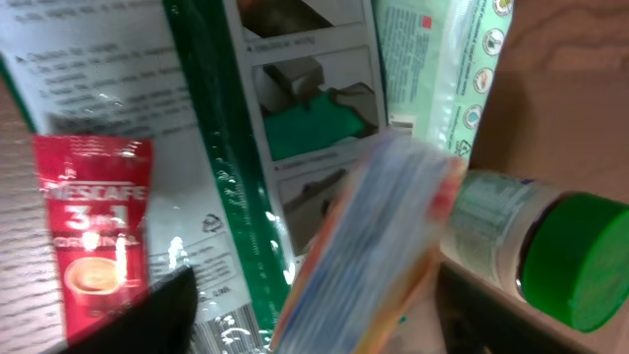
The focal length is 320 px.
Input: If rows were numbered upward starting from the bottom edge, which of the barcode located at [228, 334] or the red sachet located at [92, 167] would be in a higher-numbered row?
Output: The red sachet
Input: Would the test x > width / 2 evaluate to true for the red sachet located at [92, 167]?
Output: No
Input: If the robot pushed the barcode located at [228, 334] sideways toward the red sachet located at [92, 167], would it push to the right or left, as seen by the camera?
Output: Left
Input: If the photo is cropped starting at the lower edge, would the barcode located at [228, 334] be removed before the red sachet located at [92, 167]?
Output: Yes
